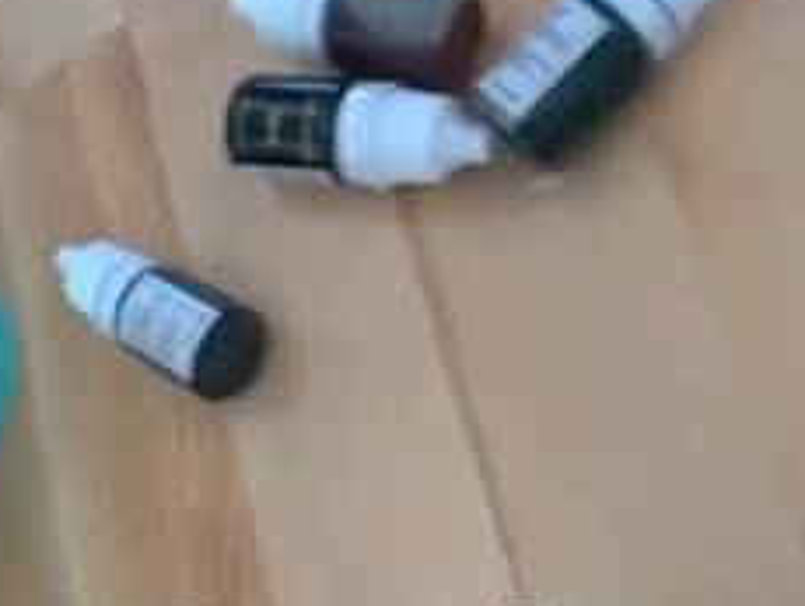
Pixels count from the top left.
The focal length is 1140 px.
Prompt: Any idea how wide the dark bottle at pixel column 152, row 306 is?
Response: Approx. 17mm

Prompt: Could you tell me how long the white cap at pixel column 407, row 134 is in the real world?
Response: Approx. 25mm

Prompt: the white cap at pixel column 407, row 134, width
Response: Approx. 15mm

